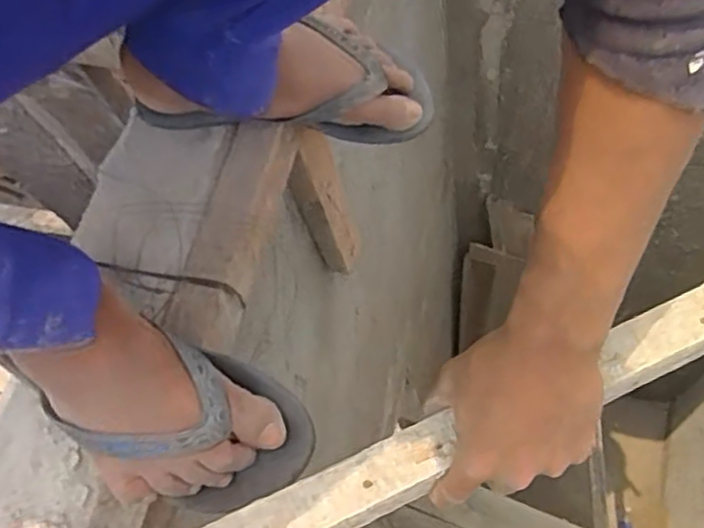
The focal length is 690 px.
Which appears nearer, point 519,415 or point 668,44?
point 668,44

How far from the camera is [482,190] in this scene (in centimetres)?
198.3

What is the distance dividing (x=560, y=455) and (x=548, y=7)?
1.124 meters

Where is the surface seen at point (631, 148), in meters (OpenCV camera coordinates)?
(0.134, -0.055, 0.312)

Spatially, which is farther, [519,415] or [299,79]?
[299,79]

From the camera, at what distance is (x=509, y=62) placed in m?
1.484

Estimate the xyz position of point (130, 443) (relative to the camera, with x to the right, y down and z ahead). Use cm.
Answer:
(-13.5, 11.6, 47.8)

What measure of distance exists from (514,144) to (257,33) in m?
1.328

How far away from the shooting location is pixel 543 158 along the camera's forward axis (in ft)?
5.707

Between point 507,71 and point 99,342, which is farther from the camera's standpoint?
point 507,71

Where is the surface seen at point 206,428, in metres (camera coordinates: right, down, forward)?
(-0.089, 0.108, 0.477)

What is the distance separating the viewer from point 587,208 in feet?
1.090

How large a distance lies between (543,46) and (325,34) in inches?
36.54

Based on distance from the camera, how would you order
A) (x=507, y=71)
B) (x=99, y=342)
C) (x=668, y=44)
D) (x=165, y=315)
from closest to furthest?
(x=668, y=44)
(x=99, y=342)
(x=165, y=315)
(x=507, y=71)

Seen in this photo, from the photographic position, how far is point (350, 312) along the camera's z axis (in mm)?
1103

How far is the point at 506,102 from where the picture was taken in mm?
1602

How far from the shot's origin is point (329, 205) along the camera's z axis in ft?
2.580

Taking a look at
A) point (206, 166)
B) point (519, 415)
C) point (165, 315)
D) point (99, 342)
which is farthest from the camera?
point (206, 166)

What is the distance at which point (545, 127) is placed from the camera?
63.94 inches

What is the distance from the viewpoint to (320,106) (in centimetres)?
60.3

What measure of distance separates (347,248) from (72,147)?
1.740 metres

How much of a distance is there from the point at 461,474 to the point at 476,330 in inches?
73.19

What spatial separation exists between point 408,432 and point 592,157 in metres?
0.207
